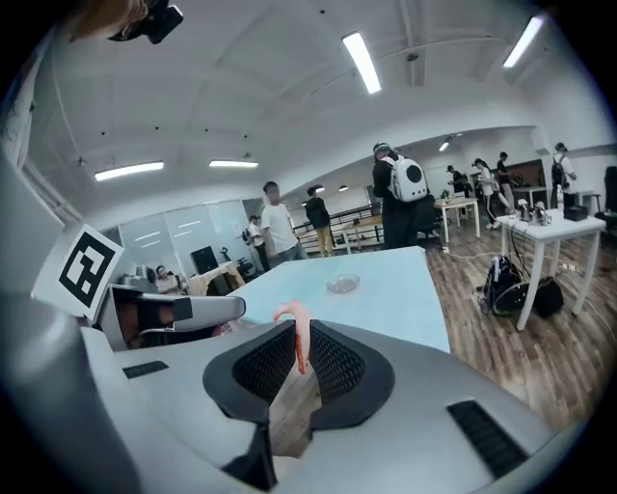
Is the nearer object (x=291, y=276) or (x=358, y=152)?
(x=291, y=276)

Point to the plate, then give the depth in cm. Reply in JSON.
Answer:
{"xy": [341, 283], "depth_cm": 67.8}

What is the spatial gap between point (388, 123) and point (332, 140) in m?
1.342

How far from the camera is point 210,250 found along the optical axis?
251.8 cm

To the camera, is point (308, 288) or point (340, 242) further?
point (340, 242)

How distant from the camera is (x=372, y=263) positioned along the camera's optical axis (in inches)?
31.43

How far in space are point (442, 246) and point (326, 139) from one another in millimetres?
3470

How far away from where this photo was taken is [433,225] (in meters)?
2.267

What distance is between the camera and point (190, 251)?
275.5 cm

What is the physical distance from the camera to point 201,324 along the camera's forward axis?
9.9cm

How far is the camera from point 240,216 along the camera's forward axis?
384.9cm

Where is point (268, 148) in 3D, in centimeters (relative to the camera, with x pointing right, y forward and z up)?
(-115.1, 367.5, 283.5)

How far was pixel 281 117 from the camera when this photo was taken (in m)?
2.698

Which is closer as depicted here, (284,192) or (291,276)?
(291,276)

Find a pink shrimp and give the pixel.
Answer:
(302, 333)

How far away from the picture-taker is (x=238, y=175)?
3774 mm

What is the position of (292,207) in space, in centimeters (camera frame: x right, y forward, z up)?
(-61.7, 558.6, 149.8)

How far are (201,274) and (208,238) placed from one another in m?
1.109

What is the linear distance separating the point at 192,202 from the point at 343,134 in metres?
3.890
